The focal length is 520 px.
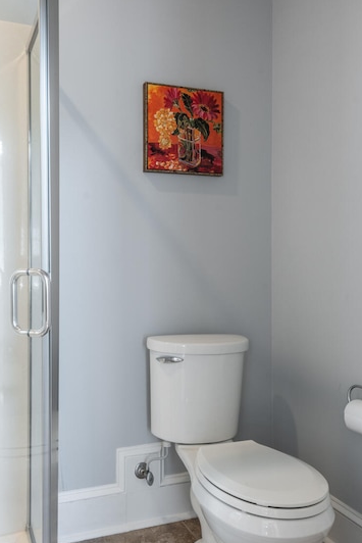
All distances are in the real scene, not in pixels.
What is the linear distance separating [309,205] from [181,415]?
96 centimetres

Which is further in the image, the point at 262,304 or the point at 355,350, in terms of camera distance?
the point at 262,304

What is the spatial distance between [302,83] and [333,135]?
0.33 m

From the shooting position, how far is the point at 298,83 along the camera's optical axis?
216cm

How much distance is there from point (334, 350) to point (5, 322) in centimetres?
117

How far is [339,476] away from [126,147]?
1494 millimetres

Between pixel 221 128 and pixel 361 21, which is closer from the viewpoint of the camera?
pixel 361 21

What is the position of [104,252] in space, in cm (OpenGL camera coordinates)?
(-30, 7, -203)

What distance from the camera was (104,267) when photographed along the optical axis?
6.65 feet

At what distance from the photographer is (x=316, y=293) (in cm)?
203

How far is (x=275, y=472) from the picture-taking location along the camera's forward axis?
1515 mm

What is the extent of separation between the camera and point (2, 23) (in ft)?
5.00

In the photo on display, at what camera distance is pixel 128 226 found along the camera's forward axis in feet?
6.78

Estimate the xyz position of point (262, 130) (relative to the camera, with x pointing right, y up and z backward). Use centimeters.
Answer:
(36, 62, -232)

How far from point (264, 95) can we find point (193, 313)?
101cm

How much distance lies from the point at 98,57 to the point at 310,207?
1009mm

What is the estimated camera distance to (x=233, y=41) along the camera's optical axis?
2.26m

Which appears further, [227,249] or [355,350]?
[227,249]

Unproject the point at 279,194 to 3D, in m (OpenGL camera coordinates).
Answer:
(0.43, 0.33, -2.28)

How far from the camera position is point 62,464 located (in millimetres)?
1949

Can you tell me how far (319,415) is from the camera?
1988 mm
